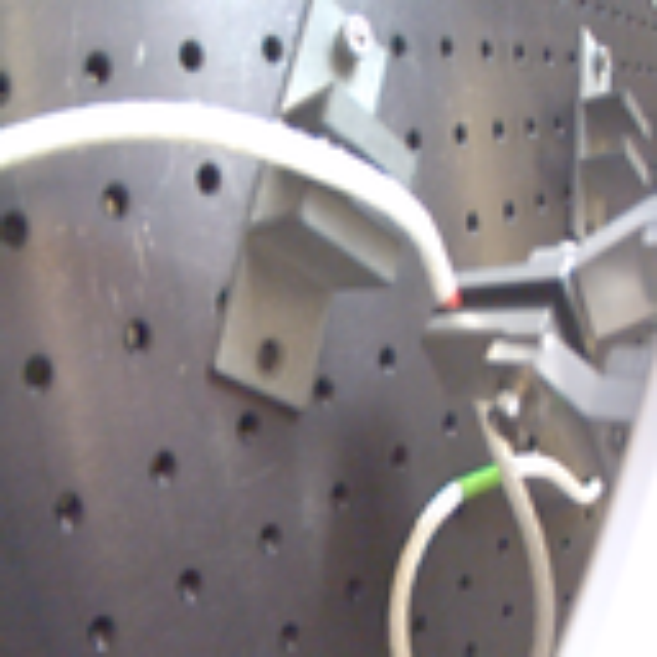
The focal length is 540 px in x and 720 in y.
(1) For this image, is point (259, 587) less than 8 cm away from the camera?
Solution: No
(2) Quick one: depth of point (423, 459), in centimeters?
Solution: 18.2 cm
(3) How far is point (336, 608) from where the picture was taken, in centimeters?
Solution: 16.0 cm
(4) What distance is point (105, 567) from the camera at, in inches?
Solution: 4.6 in
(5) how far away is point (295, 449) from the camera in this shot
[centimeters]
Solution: 15.1 cm
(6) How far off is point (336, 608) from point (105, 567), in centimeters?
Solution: 7.3 cm
